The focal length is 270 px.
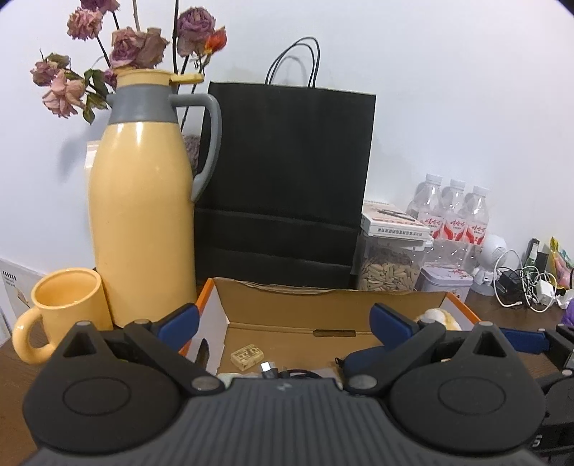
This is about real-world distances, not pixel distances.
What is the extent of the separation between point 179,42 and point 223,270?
352 millimetres

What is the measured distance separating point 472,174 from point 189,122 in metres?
0.60

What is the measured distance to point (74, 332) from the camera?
7.0cm

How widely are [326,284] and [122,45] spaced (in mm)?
460

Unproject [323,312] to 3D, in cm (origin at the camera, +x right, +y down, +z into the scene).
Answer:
(4.9, 9.3, 33.1)

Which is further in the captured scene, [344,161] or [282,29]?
[282,29]

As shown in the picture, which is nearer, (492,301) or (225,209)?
(225,209)

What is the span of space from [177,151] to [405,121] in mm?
415

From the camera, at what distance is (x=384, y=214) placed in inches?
15.27

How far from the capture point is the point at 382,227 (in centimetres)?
34.8

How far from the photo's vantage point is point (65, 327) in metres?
0.20

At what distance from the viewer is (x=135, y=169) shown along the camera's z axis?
0.794 ft

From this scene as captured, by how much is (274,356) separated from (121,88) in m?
0.36

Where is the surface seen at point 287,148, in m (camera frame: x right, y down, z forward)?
(0.004, -0.131, 0.372)

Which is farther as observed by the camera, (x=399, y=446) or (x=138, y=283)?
(x=138, y=283)

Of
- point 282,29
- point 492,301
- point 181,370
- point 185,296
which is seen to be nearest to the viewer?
point 181,370

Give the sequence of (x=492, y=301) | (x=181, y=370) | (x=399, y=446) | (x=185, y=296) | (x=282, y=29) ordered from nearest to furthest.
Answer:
(x=399, y=446), (x=181, y=370), (x=185, y=296), (x=282, y=29), (x=492, y=301)

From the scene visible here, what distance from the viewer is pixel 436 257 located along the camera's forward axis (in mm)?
472

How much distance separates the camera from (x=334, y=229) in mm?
396

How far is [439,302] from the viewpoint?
33.4 centimetres

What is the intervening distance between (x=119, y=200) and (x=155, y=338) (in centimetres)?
22.1

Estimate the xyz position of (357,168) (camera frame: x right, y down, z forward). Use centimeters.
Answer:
(10.4, -10.2, 36.4)

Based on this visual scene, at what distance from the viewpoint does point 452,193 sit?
1.513 ft
